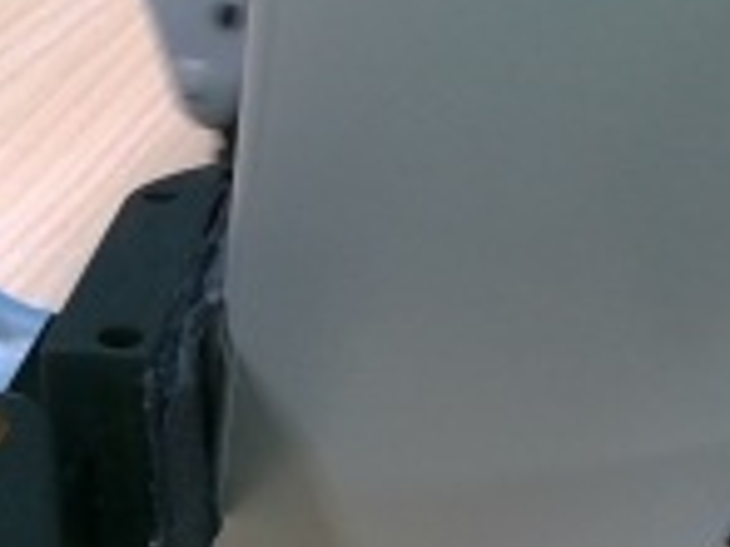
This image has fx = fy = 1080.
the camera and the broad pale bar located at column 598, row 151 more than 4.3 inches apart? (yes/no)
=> no
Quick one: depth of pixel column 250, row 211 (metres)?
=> 0.074 metres
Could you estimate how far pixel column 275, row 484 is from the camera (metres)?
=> 0.090 metres
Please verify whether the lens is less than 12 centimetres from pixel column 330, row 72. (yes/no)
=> yes
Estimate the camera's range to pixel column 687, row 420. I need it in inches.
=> 3.1 inches
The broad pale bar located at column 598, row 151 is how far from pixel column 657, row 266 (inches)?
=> 0.4 inches
